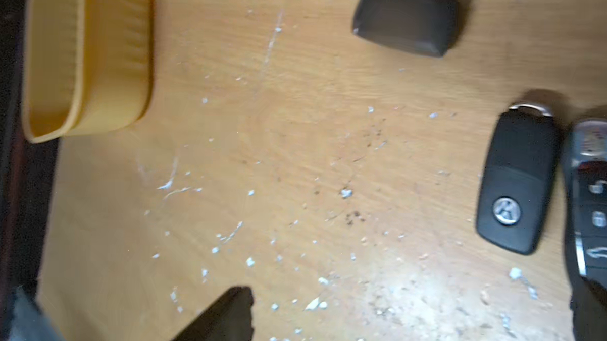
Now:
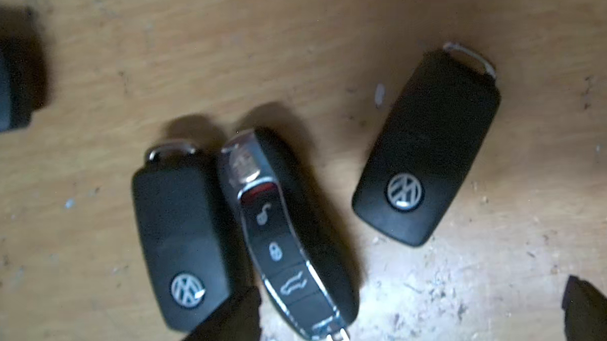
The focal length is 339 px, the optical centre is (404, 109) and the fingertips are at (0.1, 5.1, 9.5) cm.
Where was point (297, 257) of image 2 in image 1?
out of view
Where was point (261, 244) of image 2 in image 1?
[587, 208]
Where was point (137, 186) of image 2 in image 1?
[500, 124]
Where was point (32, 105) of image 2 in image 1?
[449, 46]
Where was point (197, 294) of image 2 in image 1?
[513, 217]
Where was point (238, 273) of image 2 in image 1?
[544, 220]
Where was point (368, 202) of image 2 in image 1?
out of view
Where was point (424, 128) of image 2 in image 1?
out of view
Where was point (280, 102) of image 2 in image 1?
out of view
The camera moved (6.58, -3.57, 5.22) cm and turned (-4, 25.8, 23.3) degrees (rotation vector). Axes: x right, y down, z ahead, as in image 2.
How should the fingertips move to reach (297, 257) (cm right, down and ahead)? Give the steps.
Match in image 1: out of view, so can't triangulate
Depth: about 11.8 cm
Right of the camera: about -3.7 cm
Down from the camera: about 4.8 cm
From the fingertips = (right, down, depth) - fingertips = (-3.7, 4.8, 11.8) - (0.1, 5.1, 9.5) = (-3.8, -0.3, 2.3) cm
Between the fingers? no
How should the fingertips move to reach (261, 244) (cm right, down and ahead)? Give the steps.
Match in image 1: (587, 208)
Lens distortion: small
Corrected for the turn = (587, 208) rotated by (4, -25.8, -23.3) degrees = (437, 131)
Parallax in x = 437 - 261 = 176 px
Pixels from centre = 437 - 404 = 33 px
Depth = (focal length * move right - pixels from centre * move ahead) / parallax = (339 * 6.58 - 33 * 5.22) / 176 = (2230.62 - 172.26) / 176 = 2058.36 / 176 = 11.7 cm
Right of the camera: about -4.9 cm
Down from the camera: about 4.4 cm
From the fingertips = (right, down, depth) - fingertips = (-4.9, 4.4, 11.7) - (0.1, 5.1, 9.5) = (-5.0, -0.7, 2.2) cm
Between the fingers? no
